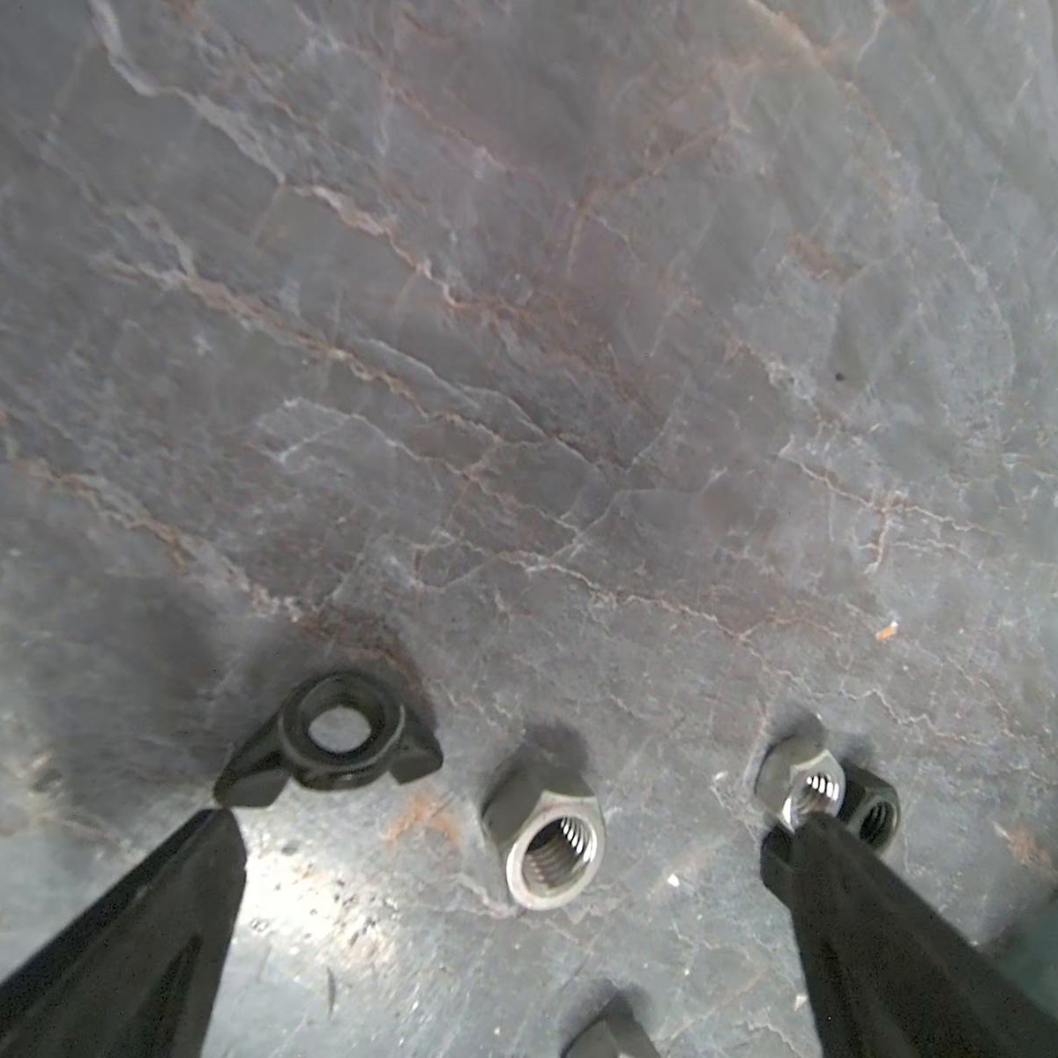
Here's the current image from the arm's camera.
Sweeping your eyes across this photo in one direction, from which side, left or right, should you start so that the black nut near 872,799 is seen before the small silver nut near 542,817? right
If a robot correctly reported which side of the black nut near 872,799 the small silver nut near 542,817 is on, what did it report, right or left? left
